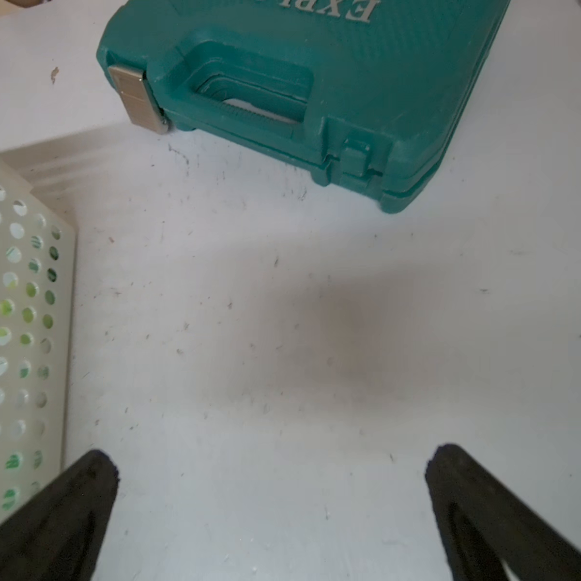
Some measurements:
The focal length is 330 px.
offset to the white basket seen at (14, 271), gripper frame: 138mm to the left, 15mm up, 101mm forward
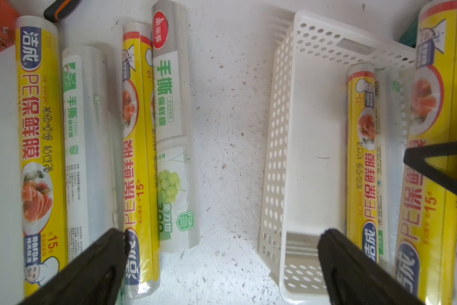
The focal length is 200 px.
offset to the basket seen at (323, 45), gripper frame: 163mm to the right, 42mm up, 290mm forward
